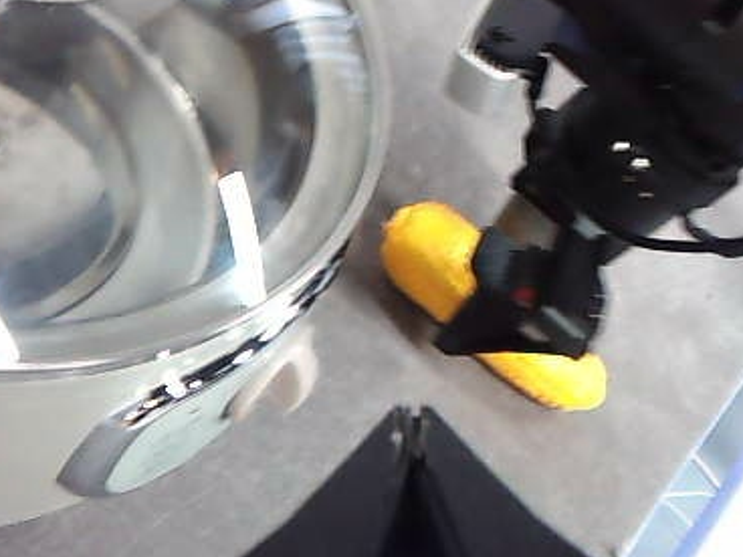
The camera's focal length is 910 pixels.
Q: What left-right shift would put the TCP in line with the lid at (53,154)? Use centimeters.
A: It comes to 13.8 centimeters to the left.
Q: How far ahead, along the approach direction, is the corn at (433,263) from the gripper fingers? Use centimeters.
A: Roughly 27.8 centimeters ahead of the tips.
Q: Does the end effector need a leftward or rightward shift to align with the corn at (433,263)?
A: Looks like right.
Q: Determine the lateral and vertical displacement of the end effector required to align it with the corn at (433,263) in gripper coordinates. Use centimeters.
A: Shift 1.0 centimeters to the right and 8.0 centimeters down.
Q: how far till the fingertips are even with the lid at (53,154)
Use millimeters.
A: 231 millimeters along the approach axis.
